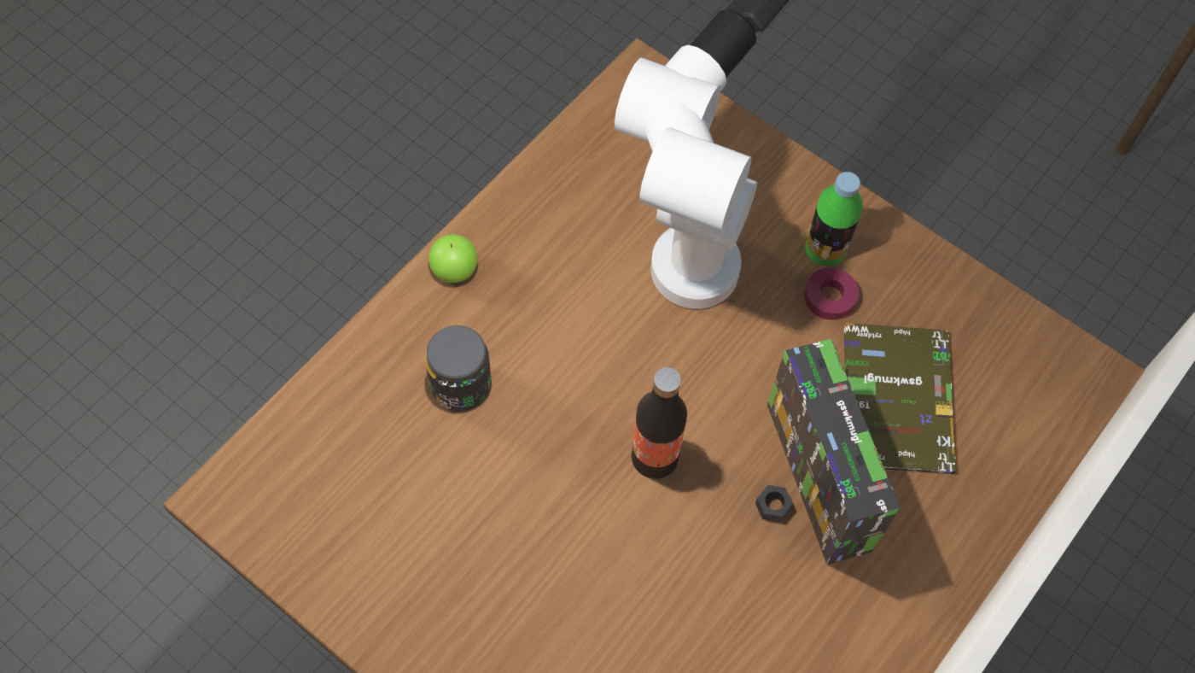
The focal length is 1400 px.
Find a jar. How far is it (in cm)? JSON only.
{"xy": [458, 368], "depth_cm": 170.9}
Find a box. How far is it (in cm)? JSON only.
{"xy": [830, 452], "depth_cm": 160.4}
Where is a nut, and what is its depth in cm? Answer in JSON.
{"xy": [778, 494], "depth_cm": 173.8}
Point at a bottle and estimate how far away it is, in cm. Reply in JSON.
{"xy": [835, 220], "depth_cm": 180.1}
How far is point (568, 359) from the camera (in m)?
1.829
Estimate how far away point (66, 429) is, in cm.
275.1
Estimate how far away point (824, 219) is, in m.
1.812
